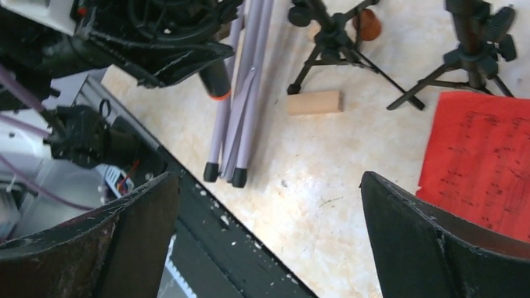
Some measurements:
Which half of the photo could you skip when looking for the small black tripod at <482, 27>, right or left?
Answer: Left.
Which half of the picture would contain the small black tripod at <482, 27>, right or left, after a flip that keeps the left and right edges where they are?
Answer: Right.
